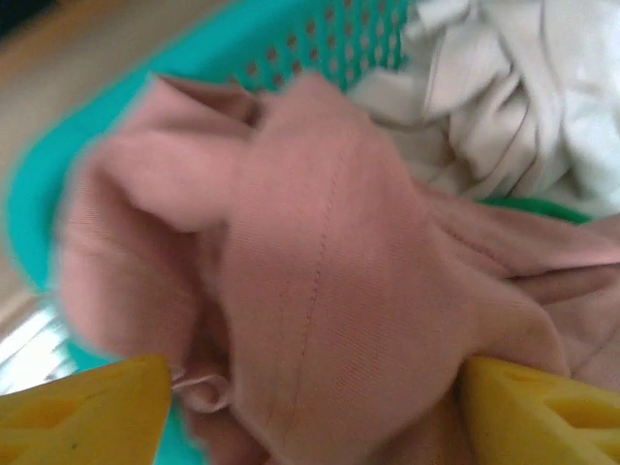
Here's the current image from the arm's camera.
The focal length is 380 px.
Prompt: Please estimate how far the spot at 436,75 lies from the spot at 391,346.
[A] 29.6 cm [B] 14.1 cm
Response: B

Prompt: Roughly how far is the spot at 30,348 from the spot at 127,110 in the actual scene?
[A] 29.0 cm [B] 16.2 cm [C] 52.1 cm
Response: B

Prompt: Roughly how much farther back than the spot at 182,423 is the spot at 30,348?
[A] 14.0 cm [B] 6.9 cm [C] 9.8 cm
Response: C

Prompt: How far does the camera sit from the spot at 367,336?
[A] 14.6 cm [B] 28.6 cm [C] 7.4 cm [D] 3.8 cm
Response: C

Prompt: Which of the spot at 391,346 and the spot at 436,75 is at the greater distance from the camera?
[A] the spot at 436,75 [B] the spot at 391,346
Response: A

